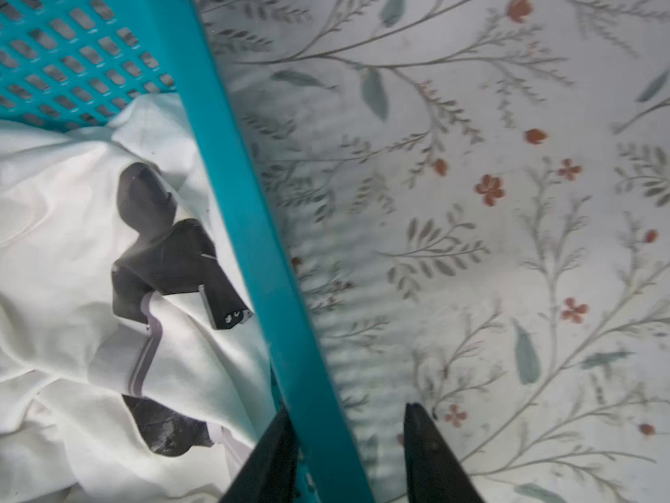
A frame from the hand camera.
[request] The turquoise basket located at (50, 54), left or right of the fingertips, and how much?
[reply] Left by 152 mm
[request] How far is the turquoise basket located at (50, 54) in front of your fingers, counting only the direction they point?
[reply] 118 mm
[request] In the gripper's own coordinates, how far up or down is the turquoise basket located at (50, 54) from its approach axis?
[reply] Up by 101 mm
